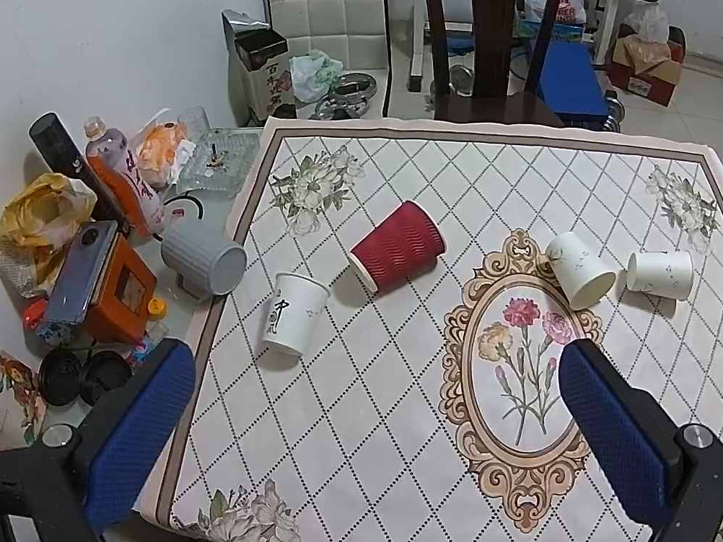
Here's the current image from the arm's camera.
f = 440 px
[request] 130 mm wide hole, the red paper cup at (405, 245) pass or not
Reply YES or NO.
[reply] YES
[request] The red paper cup at (405, 245), length end to end? I need it in millimetres.
[reply] about 112 mm
[request] Calculate the distance from the white paper cup at (585, 277) to the red paper cup at (405, 245). I need it in millimetres.
[reply] about 226 mm
[request] What distance is the red paper cup at (405, 245) from the camera at? I need it in millimetres.
[reply] about 536 mm
